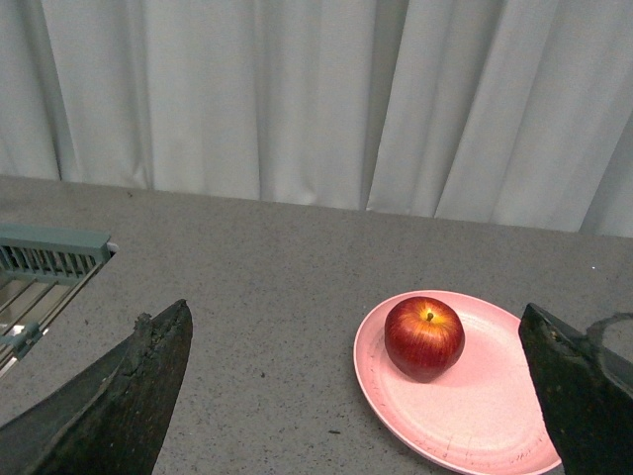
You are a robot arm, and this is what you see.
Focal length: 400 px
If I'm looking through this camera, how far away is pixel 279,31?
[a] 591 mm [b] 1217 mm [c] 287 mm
[a] 591 mm
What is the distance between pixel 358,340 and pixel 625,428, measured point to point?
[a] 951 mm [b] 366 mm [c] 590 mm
[b] 366 mm
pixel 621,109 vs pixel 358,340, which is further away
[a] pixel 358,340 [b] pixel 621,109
[b] pixel 621,109
